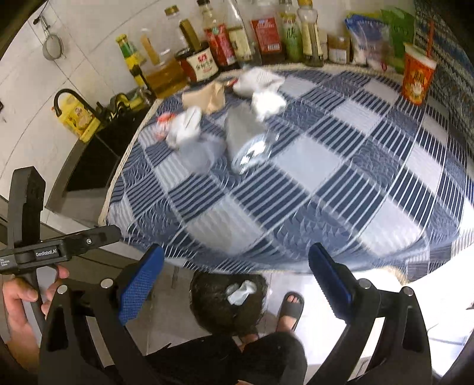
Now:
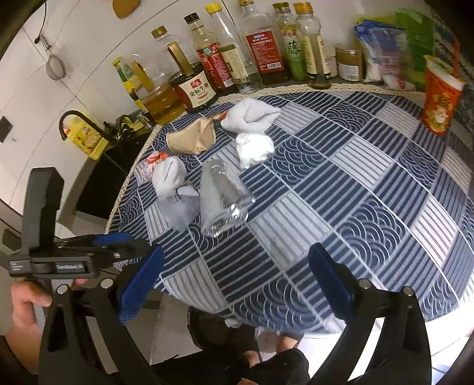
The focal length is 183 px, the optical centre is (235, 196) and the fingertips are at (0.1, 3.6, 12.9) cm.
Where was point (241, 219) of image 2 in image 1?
[266, 155]
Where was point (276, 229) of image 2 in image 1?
[298, 162]
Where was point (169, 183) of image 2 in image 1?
[191, 129]
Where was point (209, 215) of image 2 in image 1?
[240, 146]
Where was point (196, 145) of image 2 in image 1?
[208, 106]
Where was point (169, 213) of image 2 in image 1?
[191, 157]
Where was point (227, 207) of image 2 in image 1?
[258, 138]
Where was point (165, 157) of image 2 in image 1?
[179, 114]
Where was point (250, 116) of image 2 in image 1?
[261, 80]
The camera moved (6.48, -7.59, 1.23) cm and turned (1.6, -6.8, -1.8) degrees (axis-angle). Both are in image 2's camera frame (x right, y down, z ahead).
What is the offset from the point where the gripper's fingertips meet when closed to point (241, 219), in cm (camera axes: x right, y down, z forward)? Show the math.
In image 1: (266, 155)
Lens distortion: small
Without the rotation = (266, 155) rotated by (-1.6, 6.8, 1.8) degrees = (290, 161)
Parallax in y = 161 - 219 = -58 px
Pixels from centre = 161 - 196 = -35 px
Depth = (focal length · move down - pixels from centre · move ahead) / parallax = (183 · (-7.59) - (-35) · 1.23) / (-58) = (-1388.97 - (-43.05)) / (-58) = -1345.92 / (-58) = 23.2 cm
Right of the camera = (x - centre x) · depth / focal length = (241 - 235) · 23.2 / 183 = 0.8 cm
Down from the camera = (y - centre y) · depth / focal length = (219 - 196) · 23.2 / 183 = 2.9 cm
Offset = (right, down, depth) - fingertips = (0.8, 2.9, 23.2) - (0.1, 3.6, 12.9) = (0.7, -0.7, 10.3) cm
If I closed now, would that point be between the fingertips? no
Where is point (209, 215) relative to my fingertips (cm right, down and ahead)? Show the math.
In image 1: (240, 146)
Lens distortion: small
Without the rotation = (240, 146) rotated by (-1.6, 6.8, 1.8) degrees = (263, 151)
Parallax in y = 151 - 215 = -64 px
Pixels from centre = 151 - 196 = -45 px
Depth = (focal length · move down - pixels from centre · move ahead) / parallax = (183 · (-7.59) - (-45) · 1.23) / (-64) = (-1388.97 - (-55.35)) / (-64) = -1333.62 / (-64) = 20.8 cm
Right of the camera = (x - centre x) · depth / focal length = (209 - 235) · 20.8 / 183 = -3.0 cm
Down from the camera = (y - centre y) · depth / focal length = (215 - 196) · 20.8 / 183 = 2.2 cm
Offset = (right, down, depth) - fingertips = (-3.0, 2.2, 20.8) - (0.1, 3.6, 12.9) = (-3.1, -1.4, 7.9) cm
If I closed now, would that point be between the fingertips? no
